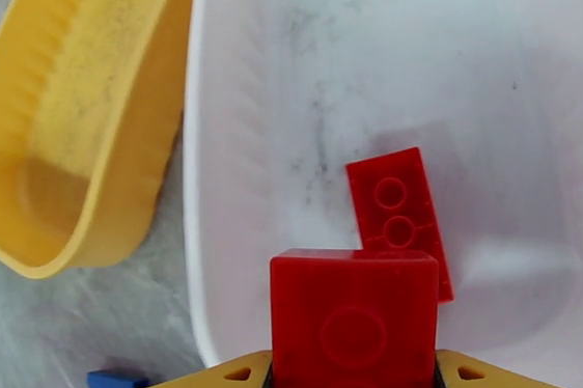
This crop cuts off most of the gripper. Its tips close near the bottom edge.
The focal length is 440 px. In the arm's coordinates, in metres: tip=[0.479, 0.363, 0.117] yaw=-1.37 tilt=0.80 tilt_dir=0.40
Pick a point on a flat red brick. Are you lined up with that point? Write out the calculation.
Flat red brick: at (396, 209)
Where the gripper would land if lowered straight down: (359, 368)
Error right in the image ≈ 0.002 m
Error up in the image ≈ 0.050 m
Image right, in the arm's axes = (cos(yaw), sin(yaw)) = (cos(-1.37), sin(-1.37)) = (0.199, -0.980)
Image up, in the arm's axes = (-sin(yaw), cos(yaw)) = (0.980, 0.199)
Move = error right × image right + error up × image up = 0.002 × (0.199, -0.980) + 0.050 × (0.980, 0.199) = (0.049, 0.008) m
Goal = tip + move = (0.479, 0.363) + (0.049, 0.008) = (0.528, 0.371) m
Distance to move = √(0.049² + 0.008²) = 0.050 m
Lined up (within 0.02 m)? 0.050 ≥ 0.02, so no
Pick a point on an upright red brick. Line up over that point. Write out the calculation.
Upright red brick: at (353, 323)
Where the gripper would land if lowered straight down: (359, 368)
Error right in the image ≈ 0.003 m
Error up in the image ≈ 0.013 m
Image right, in the arm's axes = (cos(yaw), sin(yaw)) = (cos(-1.37), sin(-1.37)) = (0.199, -0.980)
Image up, in the arm's axes = (-sin(yaw), cos(yaw)) = (0.980, 0.199)
Move = error right × image right + error up × image up = 0.003 × (0.199, -0.980) + 0.013 × (0.980, 0.199) = (0.013, 0.000) m
Goal = tip + move = (0.479, 0.363) + (0.013, 0.000) = (0.492, 0.363) m
Distance to move = √(0.013² + 0.000²) = 0.013 m
Lined up before the move (within 0.02 m)? 0.013 < 0.02, so yes
